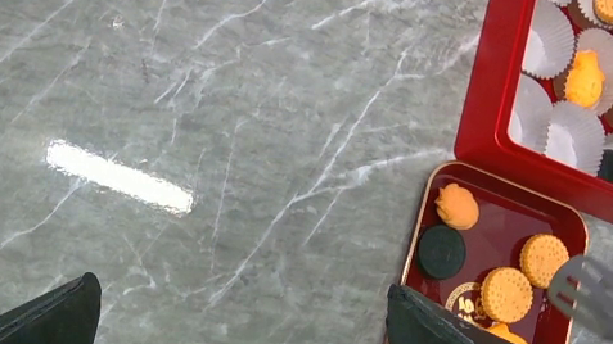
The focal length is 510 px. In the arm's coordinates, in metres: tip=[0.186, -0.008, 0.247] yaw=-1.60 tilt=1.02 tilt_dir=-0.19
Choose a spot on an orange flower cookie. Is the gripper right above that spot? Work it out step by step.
Orange flower cookie: pixel (459, 211)
Spot straight below the gripper: (174, 290)
Gap right in the image: about 0.228 m
Gap up in the image: about 0.069 m
Image right, in the arm's axes = (cos(yaw), sin(yaw)) = (cos(-1.60), sin(-1.60)) = (-0.029, -1.000)
Image up, in the arm's axes = (-sin(yaw), cos(yaw)) = (1.000, -0.029)
Move = gap right * image right + gap up * image up = 0.228 * (-0.029, -1.000) + 0.069 * (1.000, -0.029) = (0.062, -0.230) m
Goal = tip + move = (0.186, -0.008) + (0.062, -0.230) = (0.248, -0.238) m
Distance to move = sqrt(0.062^2 + (-0.230)^2) = 0.238 m
Lined up (within 0.02 m)? 0.238 >= 0.02, so no
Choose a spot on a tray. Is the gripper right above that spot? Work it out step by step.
Tray: pixel (515, 213)
Spot straight below the gripper: (174, 290)
Gap right in the image: about 0.301 m
Gap up in the image: about 0.074 m
Image right, in the arm's axes = (cos(yaw), sin(yaw)) = (cos(-1.60), sin(-1.60)) = (-0.029, -1.000)
Image up, in the arm's axes = (-sin(yaw), cos(yaw)) = (1.000, -0.029)
Move = gap right * image right + gap up * image up = 0.301 * (-0.029, -1.000) + 0.074 * (1.000, -0.029) = (0.065, -0.303) m
Goal = tip + move = (0.186, -0.008) + (0.065, -0.303) = (0.251, -0.311) m
Distance to move = sqrt(0.065^2 + (-0.303)^2) = 0.310 m
Lined up (within 0.02 m)? 0.310 >= 0.02, so no
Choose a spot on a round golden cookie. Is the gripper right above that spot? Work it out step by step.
Round golden cookie: pixel (504, 290)
Spot straight below the gripper: (174, 290)
Gap right in the image: about 0.277 m
Gap up in the image: about 0.004 m
Image right, in the arm's axes = (cos(yaw), sin(yaw)) = (cos(-1.60), sin(-1.60)) = (-0.029, -1.000)
Image up, in the arm's axes = (-sin(yaw), cos(yaw)) = (1.000, -0.029)
Move = gap right * image right + gap up * image up = 0.277 * (-0.029, -1.000) + 0.004 * (1.000, -0.029) = (-0.004, -0.277) m
Goal = tip + move = (0.186, -0.008) + (-0.004, -0.277) = (0.182, -0.285) m
Distance to move = sqrt((-0.004)^2 + (-0.277)^2) = 0.277 m
Lined up (within 0.02 m)? 0.277 >= 0.02, so no
